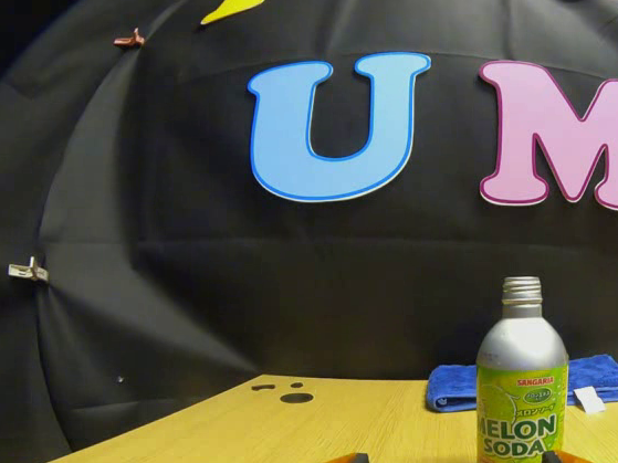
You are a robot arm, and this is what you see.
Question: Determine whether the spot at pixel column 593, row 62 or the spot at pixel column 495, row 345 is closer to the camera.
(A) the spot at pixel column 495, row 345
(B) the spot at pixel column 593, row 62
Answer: (A)

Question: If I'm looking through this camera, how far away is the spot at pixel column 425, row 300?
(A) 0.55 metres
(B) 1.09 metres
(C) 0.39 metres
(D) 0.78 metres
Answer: (A)

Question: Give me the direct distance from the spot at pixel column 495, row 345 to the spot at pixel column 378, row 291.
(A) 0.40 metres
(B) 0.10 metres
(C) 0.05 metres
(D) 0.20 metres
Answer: (A)

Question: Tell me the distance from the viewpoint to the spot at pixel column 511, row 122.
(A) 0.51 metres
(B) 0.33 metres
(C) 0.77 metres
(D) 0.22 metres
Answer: (A)

